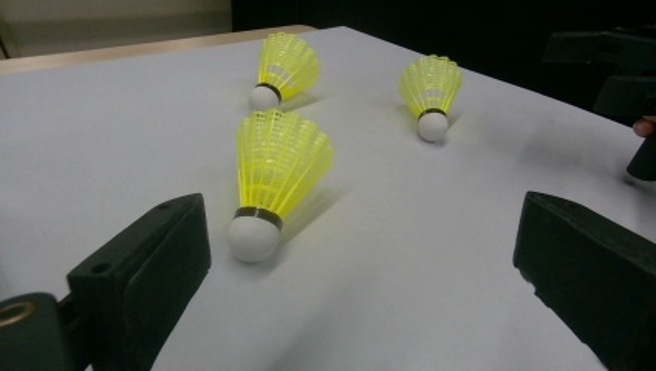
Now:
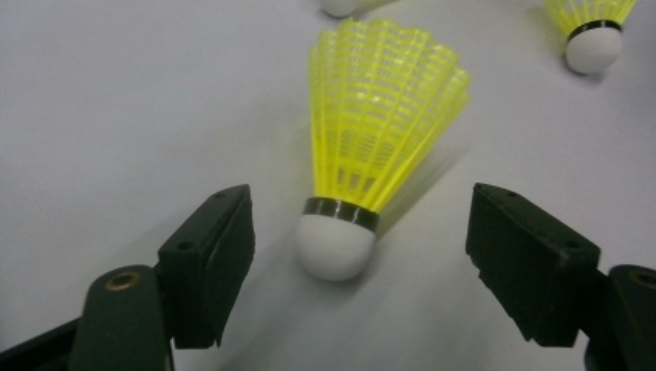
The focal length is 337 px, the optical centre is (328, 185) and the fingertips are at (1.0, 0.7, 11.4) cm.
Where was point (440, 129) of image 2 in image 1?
[315, 167]
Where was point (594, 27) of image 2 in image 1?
[429, 112]
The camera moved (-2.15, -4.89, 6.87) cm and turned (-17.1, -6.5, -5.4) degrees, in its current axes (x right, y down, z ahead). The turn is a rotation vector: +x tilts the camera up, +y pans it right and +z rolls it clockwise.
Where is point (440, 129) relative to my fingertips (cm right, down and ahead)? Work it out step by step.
Same point in image 1: (315, 167)
Lens distortion: small
With the camera's turn undone = (315, 167) rotated by (17.1, 6.5, 5.4) degrees = (361, 62)
Shift in x = 361 − 440 = -79 px
Pixels from centre = 361 − 328 = 33 px
Depth = (focal length × move right − pixels from centre × move ahead) / shift = (337 × (-2.15) − 33 × 6.87) / (-79) = (-724.55 − 226.71) / (-79) = -951.26 / (-79) = 12.0 cm
Right of the camera = (x − centre x) × depth / focal length = (440 − 328) × 12.0 / 337 = 4.0 cm
Down from the camera = (y − centre y) × depth / focal length = (129 − 185) × 12.0 / 337 = -2.0 cm
From the fingertips = (right, down, depth) − fingertips = (4.0, -2.0, 12.0) − (1.0, 0.7, 11.4) = (3.0, -2.7, 0.6) cm
Between the fingers? no
